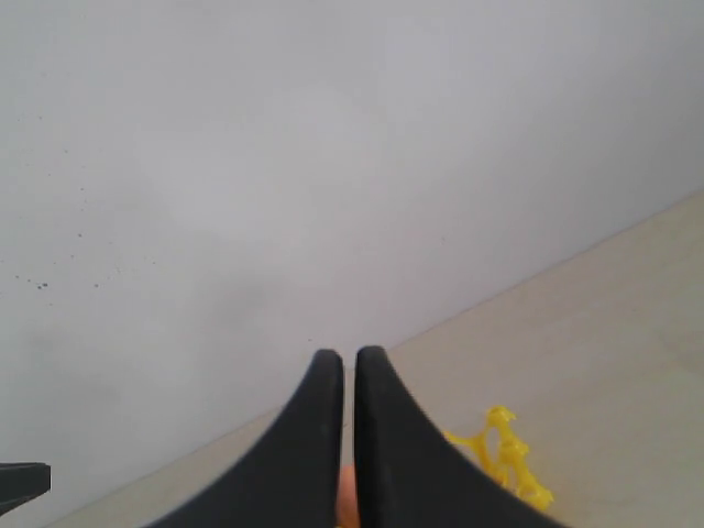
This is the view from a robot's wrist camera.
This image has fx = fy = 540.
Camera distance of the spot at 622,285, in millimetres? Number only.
560
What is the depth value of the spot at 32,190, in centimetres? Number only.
70
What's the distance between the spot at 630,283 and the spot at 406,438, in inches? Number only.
22
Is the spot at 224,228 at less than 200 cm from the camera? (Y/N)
Y.
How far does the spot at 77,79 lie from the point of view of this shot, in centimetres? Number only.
64
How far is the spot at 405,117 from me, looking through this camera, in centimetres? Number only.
62
